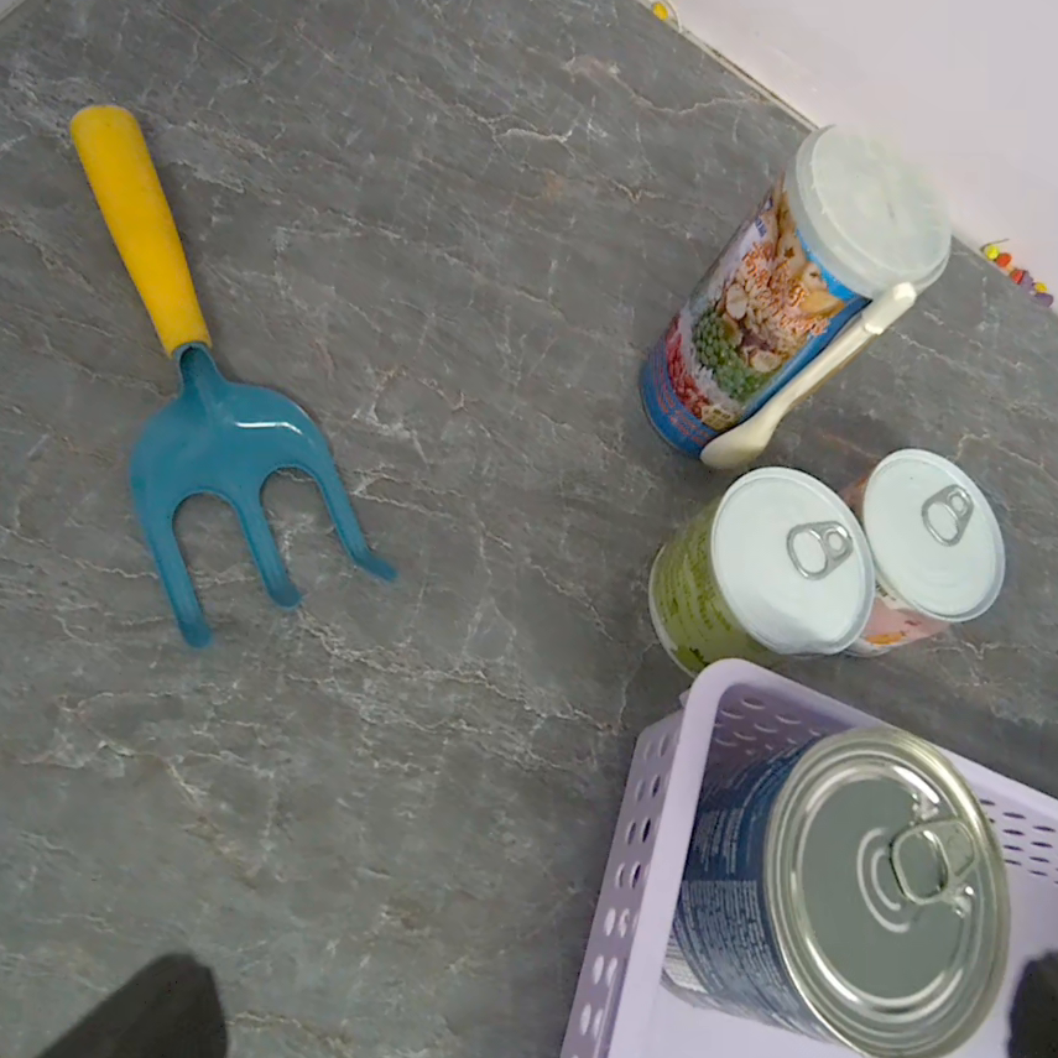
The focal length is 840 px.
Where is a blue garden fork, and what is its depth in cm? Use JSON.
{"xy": [233, 430], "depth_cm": 32.2}
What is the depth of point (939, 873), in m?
0.25
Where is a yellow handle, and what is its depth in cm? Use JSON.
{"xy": [116, 161], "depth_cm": 32.9}
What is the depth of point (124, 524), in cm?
30.6
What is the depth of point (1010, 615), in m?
0.45
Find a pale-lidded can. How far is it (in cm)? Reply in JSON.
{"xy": [760, 579], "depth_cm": 32.5}
